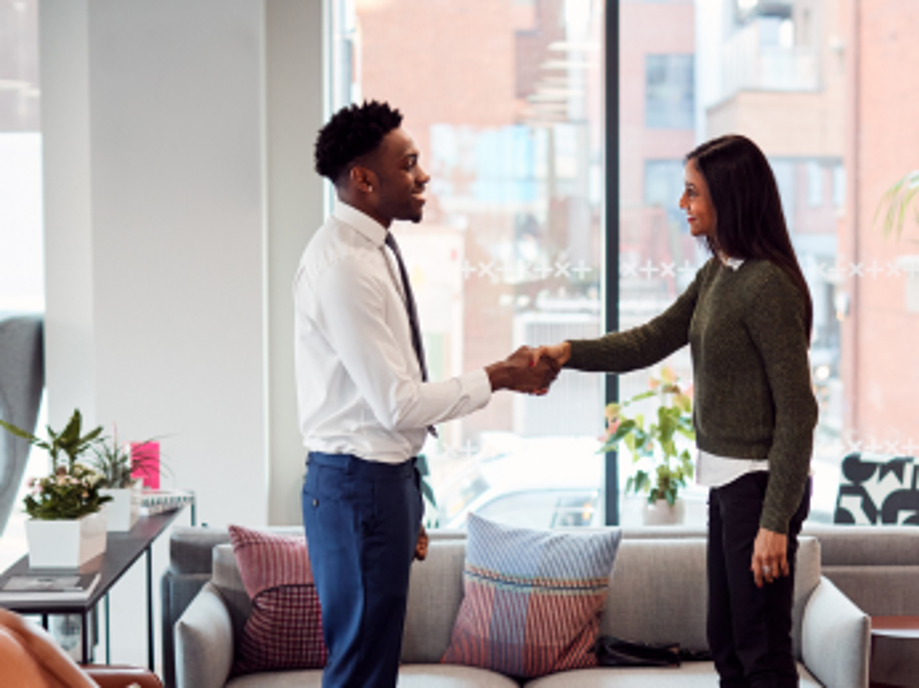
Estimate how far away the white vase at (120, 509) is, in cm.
412.5
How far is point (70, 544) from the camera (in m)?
3.525
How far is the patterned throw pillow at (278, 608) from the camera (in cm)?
390.8
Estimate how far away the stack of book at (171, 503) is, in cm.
454.3
